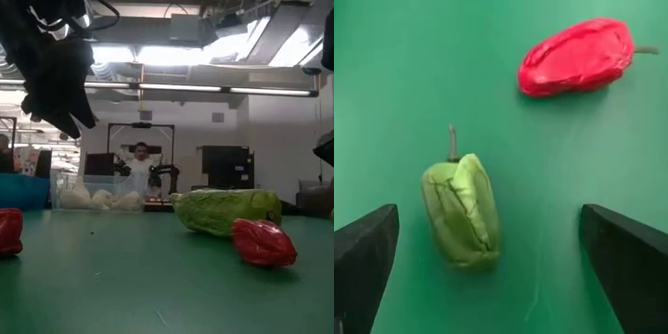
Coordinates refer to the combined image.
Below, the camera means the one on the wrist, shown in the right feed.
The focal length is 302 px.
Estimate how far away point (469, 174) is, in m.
0.101
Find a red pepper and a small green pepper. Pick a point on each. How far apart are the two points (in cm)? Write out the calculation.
Red pepper: at (577, 57), depth ≈ 10.8 cm
Small green pepper: at (462, 211), depth ≈ 9.8 cm
Difference in the image plane ≈ 6.8 cm
Depth difference = 10.8 - 9.8 = 1.0 cm
Straight-line distance = √(difference in the image plane² + depth difference²) = √(6.8² + 1.0²) = 6.9 cm
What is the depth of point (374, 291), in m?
0.085
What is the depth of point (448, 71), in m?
0.139
